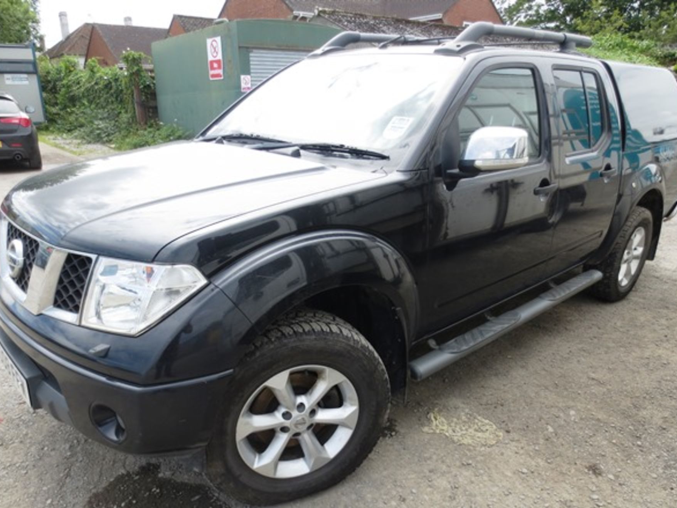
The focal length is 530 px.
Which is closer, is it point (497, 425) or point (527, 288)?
point (497, 425)

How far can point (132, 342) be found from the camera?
1676 mm

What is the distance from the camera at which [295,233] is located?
1.95m

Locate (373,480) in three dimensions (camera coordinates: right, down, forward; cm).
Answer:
(15, 100, 234)

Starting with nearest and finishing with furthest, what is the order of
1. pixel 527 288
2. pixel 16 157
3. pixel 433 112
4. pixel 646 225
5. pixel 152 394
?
pixel 152 394, pixel 433 112, pixel 527 288, pixel 646 225, pixel 16 157

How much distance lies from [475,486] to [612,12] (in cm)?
3235

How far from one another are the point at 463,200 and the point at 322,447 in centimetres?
128

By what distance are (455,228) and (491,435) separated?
1071 millimetres

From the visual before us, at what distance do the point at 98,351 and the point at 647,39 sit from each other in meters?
24.9

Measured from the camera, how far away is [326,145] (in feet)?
8.46

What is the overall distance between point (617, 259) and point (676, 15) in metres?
26.8

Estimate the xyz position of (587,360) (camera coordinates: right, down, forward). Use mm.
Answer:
(1603, 685, 3421)

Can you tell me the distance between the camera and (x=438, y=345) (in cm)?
304

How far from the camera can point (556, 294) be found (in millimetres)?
3475

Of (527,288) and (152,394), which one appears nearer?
(152,394)

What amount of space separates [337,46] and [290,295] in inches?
90.8

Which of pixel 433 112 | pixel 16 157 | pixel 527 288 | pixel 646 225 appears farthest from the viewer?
pixel 16 157

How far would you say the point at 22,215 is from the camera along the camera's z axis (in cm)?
213

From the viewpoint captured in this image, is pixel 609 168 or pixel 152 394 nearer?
pixel 152 394

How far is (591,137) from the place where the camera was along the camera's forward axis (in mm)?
3437

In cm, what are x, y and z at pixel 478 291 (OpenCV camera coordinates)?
(75, 20, 284)

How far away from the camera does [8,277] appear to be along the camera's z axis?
7.20 ft

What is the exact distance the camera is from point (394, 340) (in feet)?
7.89
